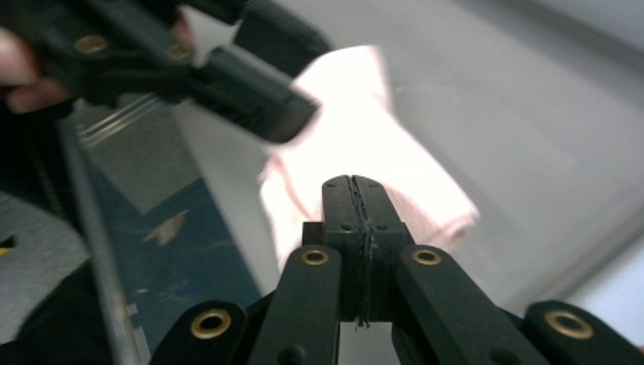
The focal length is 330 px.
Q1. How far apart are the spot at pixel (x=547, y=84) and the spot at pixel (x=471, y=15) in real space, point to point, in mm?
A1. 57 millimeters.

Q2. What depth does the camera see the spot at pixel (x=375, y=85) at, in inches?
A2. 4.4 inches.

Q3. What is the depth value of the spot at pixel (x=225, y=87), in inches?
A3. 4.2 inches.

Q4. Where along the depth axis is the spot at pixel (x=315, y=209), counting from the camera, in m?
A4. 0.096 meters.

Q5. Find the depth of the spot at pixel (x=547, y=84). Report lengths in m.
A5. 0.144 meters.

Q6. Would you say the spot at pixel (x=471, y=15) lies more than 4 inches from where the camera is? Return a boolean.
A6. True

